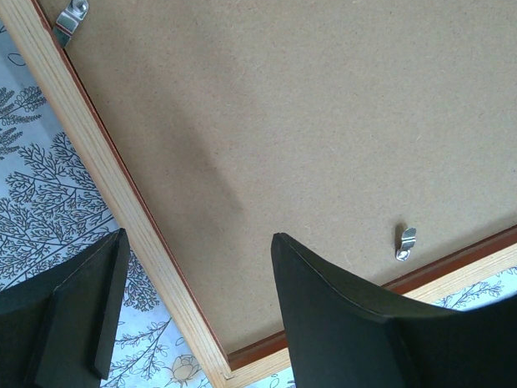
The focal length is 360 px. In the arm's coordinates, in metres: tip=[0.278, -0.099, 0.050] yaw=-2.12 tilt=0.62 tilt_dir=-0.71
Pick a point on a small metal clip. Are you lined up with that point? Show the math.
Small metal clip: pixel (408, 238)
Where the gripper would land if lowered straight down: (193, 212)
Error right in the image ≈ 0.116 m
Error up in the image ≈ -0.017 m
Image right, in the arm's axes = (cos(yaw), sin(yaw)) = (cos(-2.12), sin(-2.12)) = (-0.522, -0.853)
Image up, in the arm's axes = (-sin(yaw), cos(yaw)) = (0.853, -0.522)
Move = error right * image right + error up * image up = 0.116 * (-0.522, -0.853) + (-0.017) * (0.853, -0.522) = (-0.075, -0.090) m
Target = tip + move = (0.278, -0.099) + (-0.075, -0.090) = (0.203, -0.189) m
Distance to move = sqrt((-0.075)^2 + (-0.090)^2) = 0.117 m
Lined up (within 0.02 m)? 0.117 >= 0.02, so no
